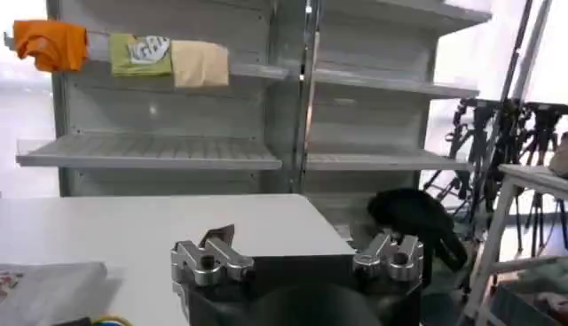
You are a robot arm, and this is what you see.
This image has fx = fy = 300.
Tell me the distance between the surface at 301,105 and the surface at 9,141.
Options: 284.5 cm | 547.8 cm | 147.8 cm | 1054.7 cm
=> 147.8 cm
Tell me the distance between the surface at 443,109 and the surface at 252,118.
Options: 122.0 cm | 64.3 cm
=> 122.0 cm
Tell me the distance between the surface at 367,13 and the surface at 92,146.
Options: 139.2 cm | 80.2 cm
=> 139.2 cm
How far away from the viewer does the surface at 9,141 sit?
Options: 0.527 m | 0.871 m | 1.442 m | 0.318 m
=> 1.442 m
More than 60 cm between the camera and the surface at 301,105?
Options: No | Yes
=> Yes
